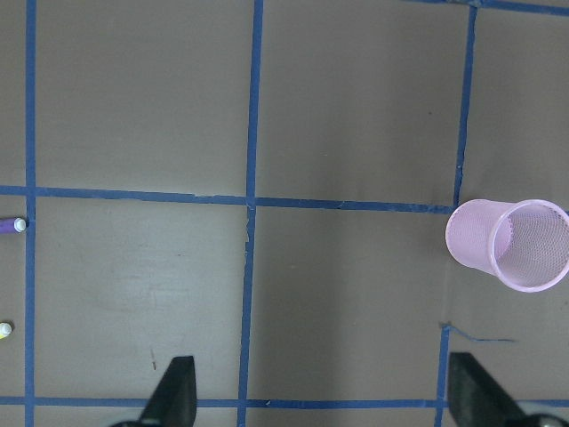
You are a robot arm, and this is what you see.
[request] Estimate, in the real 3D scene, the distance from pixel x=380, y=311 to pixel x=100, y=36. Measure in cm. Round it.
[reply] about 44 cm
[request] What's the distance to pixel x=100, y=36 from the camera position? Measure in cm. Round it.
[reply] about 44 cm
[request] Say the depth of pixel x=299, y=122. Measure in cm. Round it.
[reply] about 47 cm
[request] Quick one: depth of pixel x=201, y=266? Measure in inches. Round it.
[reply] about 19 in
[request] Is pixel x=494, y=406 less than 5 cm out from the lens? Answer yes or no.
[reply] no
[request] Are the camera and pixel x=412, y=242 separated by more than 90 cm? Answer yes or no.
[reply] no
